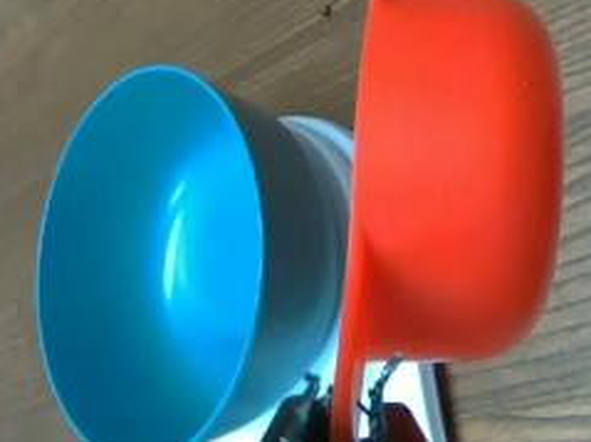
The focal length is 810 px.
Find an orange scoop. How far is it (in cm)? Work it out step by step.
Position in the image: (458, 137)
Edge pixels: (348, 265), (548, 281)
Size in the image = sqrt((548 - 348)^2 + (281 - 265)^2) = 201 px
Actual size ≈ 2.4 cm
Distance from the camera = focal length * actual size / size in the image = 810 * 2.4 / 201 = 9.7 cm
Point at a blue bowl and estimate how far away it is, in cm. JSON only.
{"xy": [189, 238], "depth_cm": 41.5}
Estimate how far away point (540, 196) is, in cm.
9.1
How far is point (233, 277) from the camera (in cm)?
39.3
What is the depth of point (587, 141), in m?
0.32
